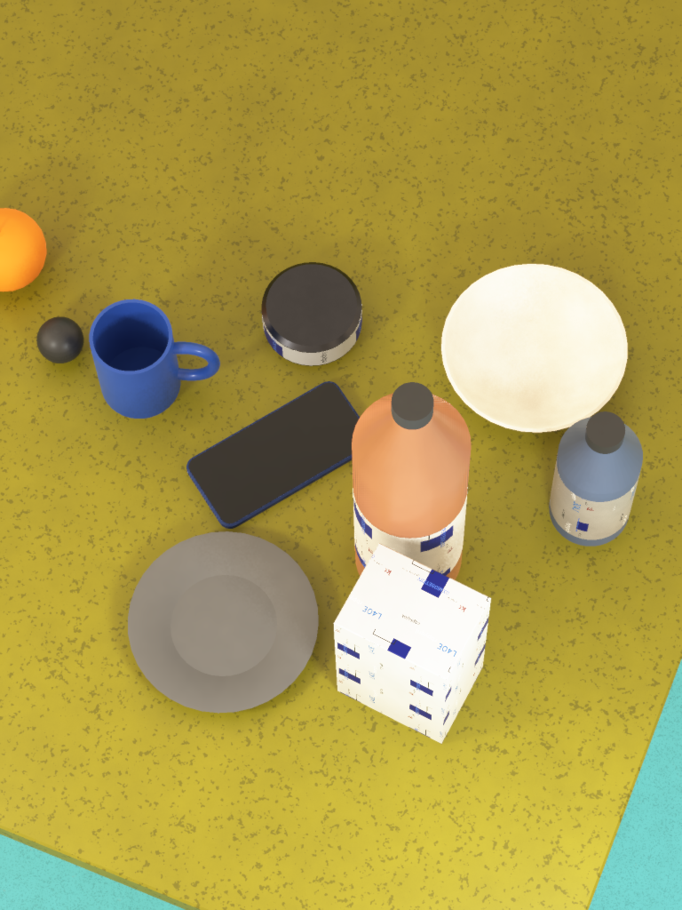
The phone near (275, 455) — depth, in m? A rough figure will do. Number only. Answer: 2.0
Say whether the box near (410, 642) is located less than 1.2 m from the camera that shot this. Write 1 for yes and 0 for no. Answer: 0
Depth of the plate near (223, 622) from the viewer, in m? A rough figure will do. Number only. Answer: 2.0
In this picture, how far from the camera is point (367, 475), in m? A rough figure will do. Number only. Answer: 1.8
